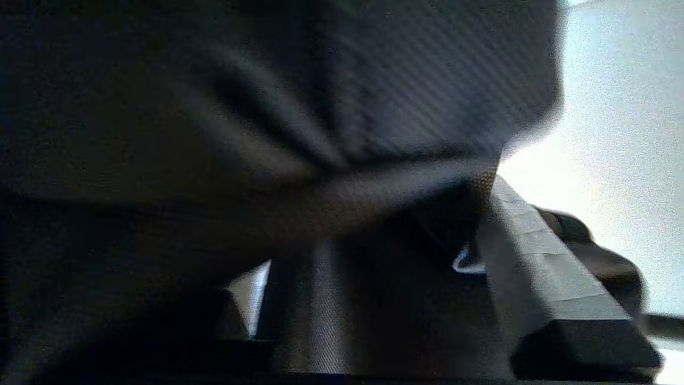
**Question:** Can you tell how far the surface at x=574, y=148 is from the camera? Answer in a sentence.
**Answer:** The distance between the lens and the surface at x=574, y=148 is 60.4 centimetres.

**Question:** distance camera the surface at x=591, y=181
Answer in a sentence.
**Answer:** The camera is separated from the surface at x=591, y=181 by 58.7 centimetres.

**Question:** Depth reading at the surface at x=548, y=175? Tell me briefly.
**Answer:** The surface at x=548, y=175 is at a depth of 62.3 centimetres.

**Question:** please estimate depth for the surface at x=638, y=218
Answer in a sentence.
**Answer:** The camera sees the surface at x=638, y=218 at a depth of 55.0 centimetres.

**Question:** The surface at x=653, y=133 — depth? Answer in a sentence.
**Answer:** By my estimate, the surface at x=653, y=133 is 54.8 centimetres from the camera.

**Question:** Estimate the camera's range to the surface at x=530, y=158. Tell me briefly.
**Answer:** The surface at x=530, y=158 sits 63.9 centimetres from the camera.

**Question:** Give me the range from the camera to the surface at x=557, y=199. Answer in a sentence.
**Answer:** Seen from the camera, the surface at x=557, y=199 lies at a depth of 61.0 centimetres.

